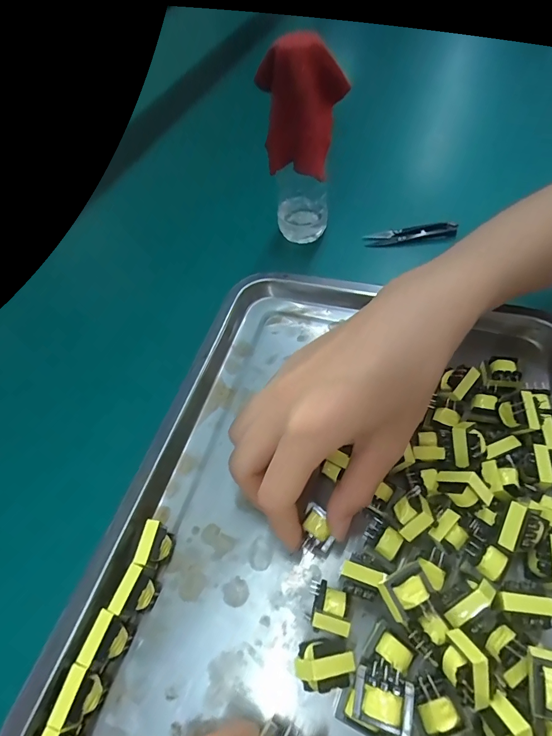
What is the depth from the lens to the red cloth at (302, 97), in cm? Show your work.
Opposite edges: (312, 31), (272, 175)
True span parallel to the image plane ≈ 13.0 cm
Span in the image = √((312 - 272)² + (175 - 31)²) = 149 px
Focal length ≈ 390 px
Distance = focal length · true span / span in the image = 390 · 13.0 / 149 = 34.0 cm
